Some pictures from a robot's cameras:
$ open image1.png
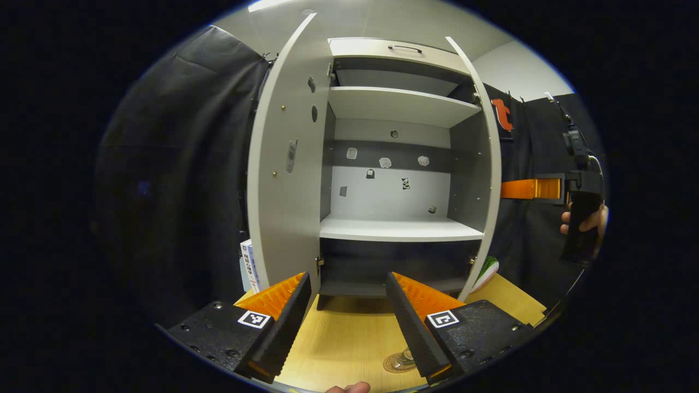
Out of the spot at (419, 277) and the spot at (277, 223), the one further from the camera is the spot at (419, 277).
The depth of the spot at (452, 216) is 60.1 centimetres.
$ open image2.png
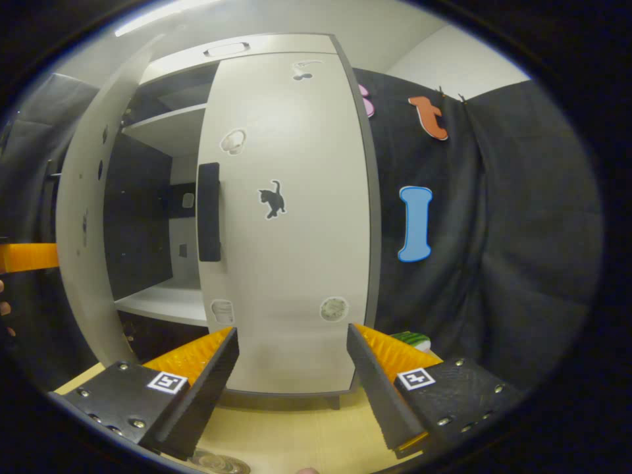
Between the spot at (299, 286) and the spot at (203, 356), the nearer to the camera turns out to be the spot at (203, 356).
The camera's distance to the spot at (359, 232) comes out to 29.0 centimetres.
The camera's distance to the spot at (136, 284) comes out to 36.5 centimetres.
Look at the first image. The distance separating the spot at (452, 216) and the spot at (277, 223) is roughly 64.1 centimetres.
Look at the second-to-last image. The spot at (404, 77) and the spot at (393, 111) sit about 18.5 centimetres from each other.
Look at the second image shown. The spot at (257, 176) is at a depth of 27.2 centimetres.
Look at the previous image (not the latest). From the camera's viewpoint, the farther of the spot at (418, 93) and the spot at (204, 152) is the spot at (204, 152).
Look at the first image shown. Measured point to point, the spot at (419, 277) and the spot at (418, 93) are 64.5 centimetres apart.
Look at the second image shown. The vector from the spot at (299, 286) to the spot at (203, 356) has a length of 20.3 centimetres.
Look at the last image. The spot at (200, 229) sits 23.4 centimetres from the camera.
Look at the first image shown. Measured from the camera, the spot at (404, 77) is 48.7 centimetres away.
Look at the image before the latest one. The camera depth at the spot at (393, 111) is 54.0 centimetres.
